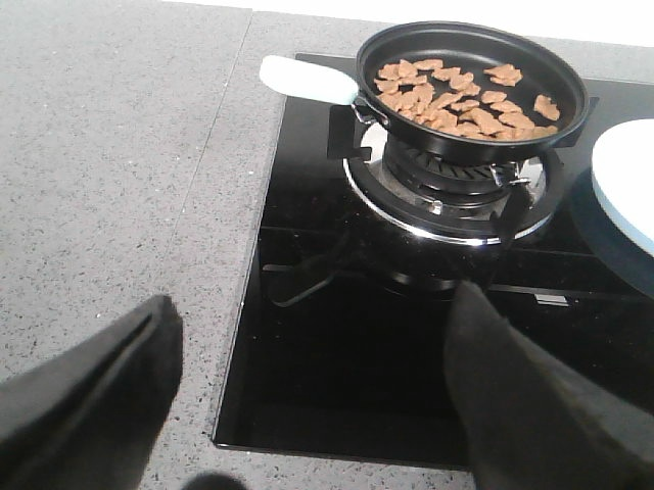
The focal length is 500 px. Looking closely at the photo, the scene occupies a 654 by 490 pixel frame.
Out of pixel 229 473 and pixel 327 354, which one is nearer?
pixel 229 473

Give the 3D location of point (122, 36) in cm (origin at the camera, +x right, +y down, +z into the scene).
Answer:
(-22.7, -20.6, 55.8)

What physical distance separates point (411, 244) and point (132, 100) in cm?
29.9

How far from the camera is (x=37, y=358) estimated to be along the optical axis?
29.4 centimetres

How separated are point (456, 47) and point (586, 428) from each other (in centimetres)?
40.1

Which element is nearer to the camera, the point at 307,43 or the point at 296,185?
the point at 296,185

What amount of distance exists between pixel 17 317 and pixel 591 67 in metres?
0.605

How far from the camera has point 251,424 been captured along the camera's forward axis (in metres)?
0.272

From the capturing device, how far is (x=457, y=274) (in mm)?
349

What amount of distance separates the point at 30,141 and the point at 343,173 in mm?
266

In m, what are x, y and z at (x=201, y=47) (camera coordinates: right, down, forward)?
(-0.138, -0.192, 0.552)

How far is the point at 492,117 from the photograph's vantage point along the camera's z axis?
0.356m

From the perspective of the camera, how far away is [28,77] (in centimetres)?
49.2

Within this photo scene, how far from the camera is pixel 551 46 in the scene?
0.607 m

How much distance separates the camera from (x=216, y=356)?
0.300 m

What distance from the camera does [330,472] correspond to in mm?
259

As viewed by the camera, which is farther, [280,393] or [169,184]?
[169,184]

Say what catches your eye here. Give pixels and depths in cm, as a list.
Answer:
- meat (457, 99): 36.9 cm
